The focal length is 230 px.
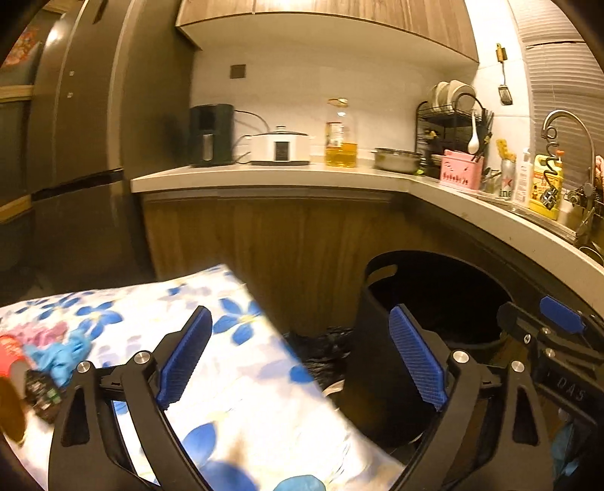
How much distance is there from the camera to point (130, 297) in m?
0.320

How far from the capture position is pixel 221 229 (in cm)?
77.3

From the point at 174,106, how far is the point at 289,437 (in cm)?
127.6

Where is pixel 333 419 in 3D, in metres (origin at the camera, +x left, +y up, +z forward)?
(-0.032, -0.166, 0.179)

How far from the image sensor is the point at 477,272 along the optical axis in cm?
29.3

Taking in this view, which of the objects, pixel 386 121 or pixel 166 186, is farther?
pixel 386 121

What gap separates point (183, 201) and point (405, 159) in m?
0.993

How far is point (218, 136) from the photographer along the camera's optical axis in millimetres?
927

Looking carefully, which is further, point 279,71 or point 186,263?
point 279,71

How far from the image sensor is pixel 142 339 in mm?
237

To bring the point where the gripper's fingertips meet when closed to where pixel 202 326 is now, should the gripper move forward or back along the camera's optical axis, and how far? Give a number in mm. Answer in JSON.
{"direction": "back", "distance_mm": 35}

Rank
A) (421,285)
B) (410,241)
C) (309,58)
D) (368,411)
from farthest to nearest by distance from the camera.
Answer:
(309,58)
(410,241)
(421,285)
(368,411)

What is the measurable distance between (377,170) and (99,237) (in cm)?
117.7

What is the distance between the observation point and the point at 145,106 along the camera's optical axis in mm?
638

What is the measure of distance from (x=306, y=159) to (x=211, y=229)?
51.4 cm

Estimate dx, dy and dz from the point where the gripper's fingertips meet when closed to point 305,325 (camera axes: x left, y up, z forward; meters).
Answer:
(-0.020, -0.298, 0.834)

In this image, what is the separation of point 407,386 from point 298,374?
0.124 m

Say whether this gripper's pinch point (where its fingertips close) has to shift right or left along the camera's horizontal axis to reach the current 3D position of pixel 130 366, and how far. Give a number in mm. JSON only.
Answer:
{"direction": "left", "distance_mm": 57}

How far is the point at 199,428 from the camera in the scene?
0.149 meters

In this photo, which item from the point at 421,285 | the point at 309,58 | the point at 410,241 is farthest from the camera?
the point at 309,58

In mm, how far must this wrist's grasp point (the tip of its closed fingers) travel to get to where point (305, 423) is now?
136

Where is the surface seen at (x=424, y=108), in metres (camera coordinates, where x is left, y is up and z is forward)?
(-0.735, 0.822, 1.061)

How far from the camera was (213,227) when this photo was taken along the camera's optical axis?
0.767 meters

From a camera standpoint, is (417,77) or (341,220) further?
(417,77)

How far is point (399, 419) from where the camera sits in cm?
22.5

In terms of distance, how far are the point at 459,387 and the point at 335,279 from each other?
0.830 meters

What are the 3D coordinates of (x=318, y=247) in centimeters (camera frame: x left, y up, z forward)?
(-6.4, 0.0, 81.5)
